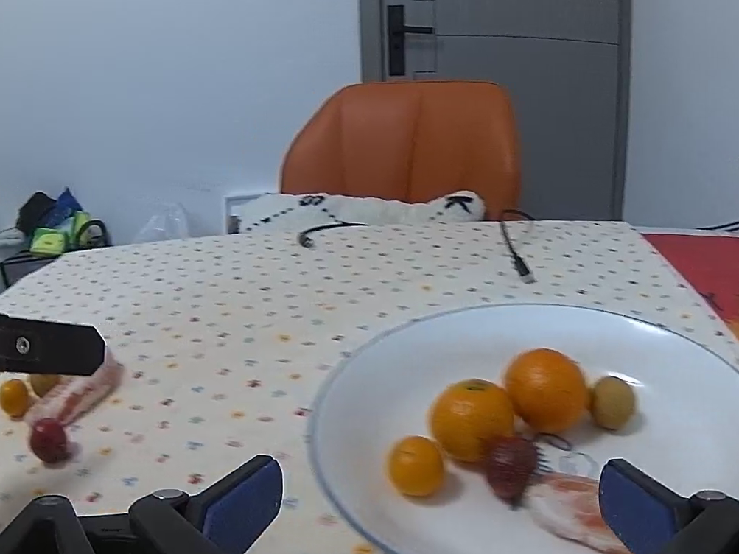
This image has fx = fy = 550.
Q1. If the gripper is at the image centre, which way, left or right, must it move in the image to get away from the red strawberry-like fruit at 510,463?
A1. left

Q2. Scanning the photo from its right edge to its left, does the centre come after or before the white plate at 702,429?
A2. after

